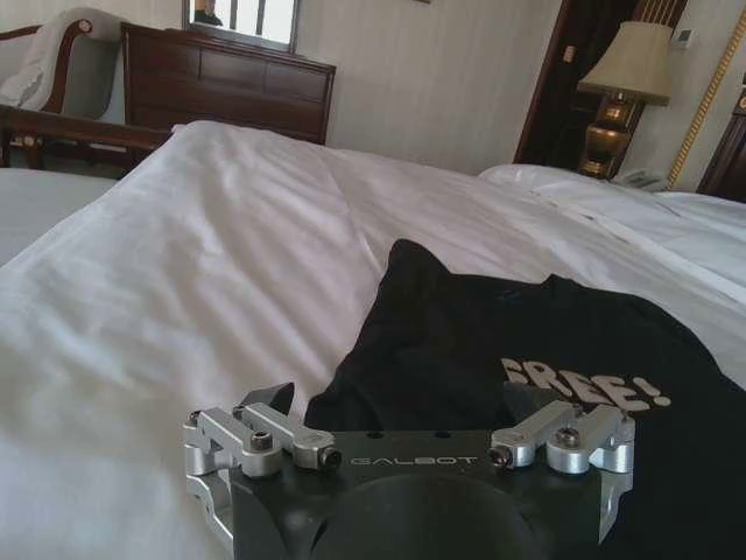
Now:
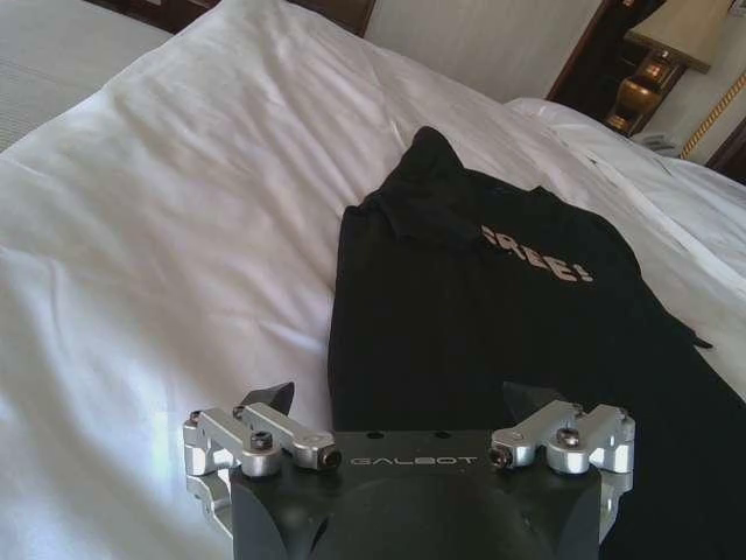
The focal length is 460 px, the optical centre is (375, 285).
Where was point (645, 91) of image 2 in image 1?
[612, 133]
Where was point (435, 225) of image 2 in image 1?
[441, 393]
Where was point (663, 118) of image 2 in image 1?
[637, 154]
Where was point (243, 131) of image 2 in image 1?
[159, 309]
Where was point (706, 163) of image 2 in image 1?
[698, 189]
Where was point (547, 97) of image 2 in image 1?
[515, 158]
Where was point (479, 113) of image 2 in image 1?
[457, 196]
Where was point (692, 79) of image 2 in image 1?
[654, 113]
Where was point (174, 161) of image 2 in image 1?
[24, 409]
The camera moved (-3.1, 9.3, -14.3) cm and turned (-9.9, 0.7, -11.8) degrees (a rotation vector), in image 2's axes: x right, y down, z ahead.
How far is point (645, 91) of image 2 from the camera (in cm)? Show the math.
Same point in image 1: (612, 133)
Lens distortion: small
With the camera's turn undone = (612, 133) rotated by (9.9, -0.7, 11.8) degrees = (656, 97)
Shift in x = 656 - 645 = 11 px
Pixels from centre = 656 - 375 = 281 px
Depth = (focal length * move right - pixels from centre * move ahead) / shift = (460 * (-3.1) - 281 * (-14.3)) / 11 = (-1426 - (-4018.3)) / 11 = 2592.3 / 11 = 235.7 cm
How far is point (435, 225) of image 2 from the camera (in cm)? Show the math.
Same point in image 1: (441, 393)
Lens distortion: small
With the camera's turn undone = (441, 393) rotated by (9.9, -0.7, 11.8) degrees = (419, 322)
Shift in y = 322 - 225 = 97 px
Pixels from centre = 322 - 285 = 37 px
Depth = (focal length * move down - pixels from centre * move ahead) / shift = (460 * 9.3 - 37 * (-14.3)) / 97 = (4278 - (-529.1)) / 97 = 4807.1 / 97 = 49.6 cm
